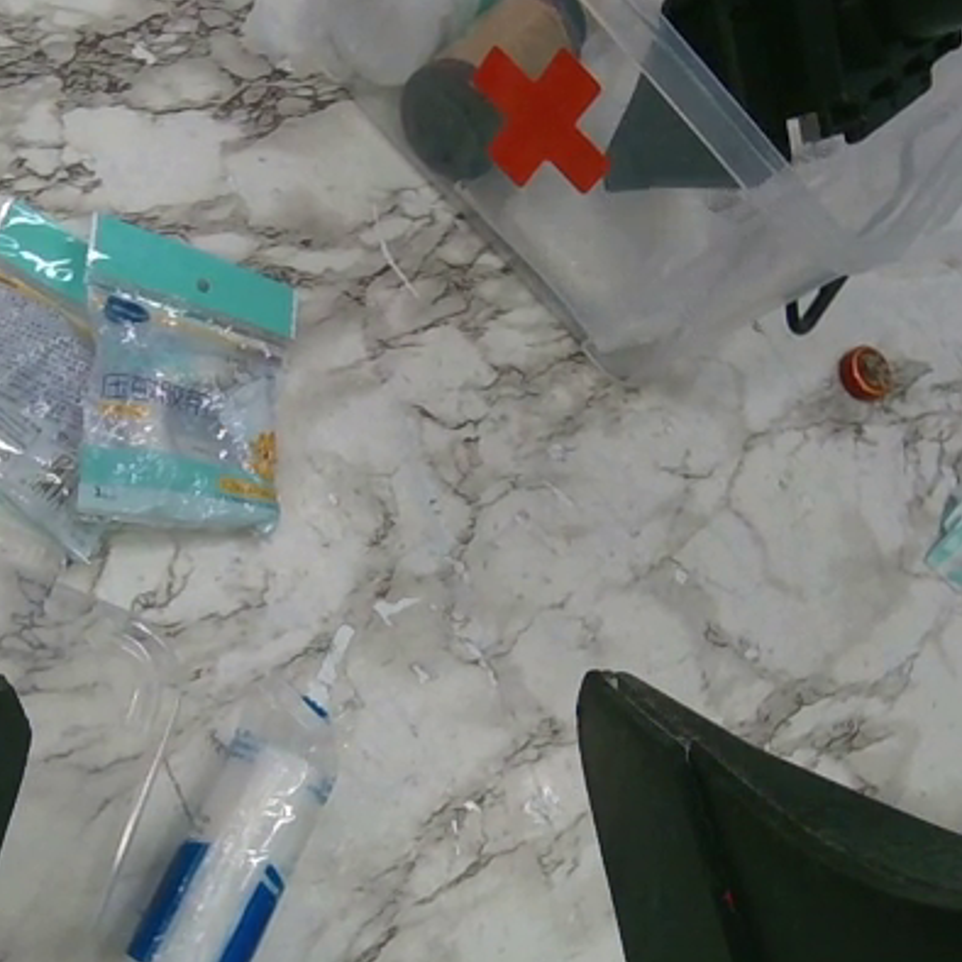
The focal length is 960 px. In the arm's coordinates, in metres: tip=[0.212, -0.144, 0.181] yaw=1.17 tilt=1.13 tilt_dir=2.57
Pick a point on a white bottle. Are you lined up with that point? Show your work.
White bottle: at (194, 946)
Spot straight below the gripper: (141, 746)
Offset right in the image ≈ 0.012 m
Offset up in the image ≈ -0.057 m
Image right, in the arm's axes = (cos(yaw), sin(yaw)) = (cos(1.17), sin(1.17)) = (0.390, 0.921)
Image up, in the arm's axes = (-sin(yaw), cos(yaw)) = (-0.921, 0.390)
Move = offset right · image right + offset up · image up = 0.012 · (0.390, 0.921) + (-0.057) · (-0.921, 0.390) = (0.057, -0.011) m
New position = tip + move = (0.212, -0.144) + (0.057, -0.011) = (0.269, -0.155) m
Length of the move = √(0.057² + (-0.011)²) = 0.058 m
Lined up (within 0.02 m)? 0.058 ≥ 0.02, so no
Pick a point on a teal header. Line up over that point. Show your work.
Teal header: at (145, 262)
Spot straight below the gripper: (141, 746)
Offset right in the image ≈ -0.009 m
Offset up in the image ≈ 0.154 m
Image right, in the arm's axes = (cos(yaw), sin(yaw)) = (cos(1.17), sin(1.17)) = (0.390, 0.921)
Image up, in the arm's axes = (-sin(yaw), cos(yaw)) = (-0.921, 0.390)
Move = offset right · image right + offset up · image up = -0.009 · (0.390, 0.921) + 0.154 · (-0.921, 0.390) = (-0.145, 0.052) m
New position = tip + move = (0.212, -0.144) + (-0.145, 0.052) = (0.067, -0.092) m
Length of the move = √((-0.145)² + 0.052²) = 0.154 m
Lined up before the move (within 0.02 m)? 0.154 ≥ 0.02, so no
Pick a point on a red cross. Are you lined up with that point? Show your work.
Red cross: at (545, 108)
Spot straight below the gripper: (141, 746)
Offset right in the image ≈ 0.116 m
Offset up in the image ≈ 0.209 m
Image right, in the arm's axes = (cos(yaw), sin(yaw)) = (cos(1.17), sin(1.17)) = (0.390, 0.921)
Image up, in the arm's axes = (-sin(yaw), cos(yaw)) = (-0.921, 0.390)
Move = offset right · image right + offset up · image up = 0.116 · (0.390, 0.921) + 0.209 · (-0.921, 0.390) = (-0.147, 0.188) m
New position = tip + move = (0.212, -0.144) + (-0.147, 0.188) = (0.065, 0.044) m
Length of the move = √((-0.147)² + 0.188²) = 0.239 m
Lined up (within 0.02 m)? 0.239 ≥ 0.02, so no
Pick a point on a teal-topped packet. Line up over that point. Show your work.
Teal-topped packet: at (194, 330)
Spot straight below the gripper: (141, 746)
Offset right in the image ≈ 0.009 m
Offset up in the image ≈ 0.135 m
Image right, in the arm's axes = (cos(yaw), sin(yaw)) = (cos(1.17), sin(1.17)) = (0.390, 0.921)
Image up, in the arm's axes = (-sin(yaw), cos(yaw)) = (-0.921, 0.390)
Move = offset right · image right + offset up · image up = 0.009 · (0.390, 0.921) + 0.135 · (-0.921, 0.390) = (-0.121, 0.061) m
New position = tip + move = (0.212, -0.144) + (-0.121, 0.061) = (0.091, -0.083) m
Length of the move = √((-0.121)² + 0.061²) = 0.136 m
Lined up before the move (within 0.02 m)? 0.136 ≥ 0.02, so no
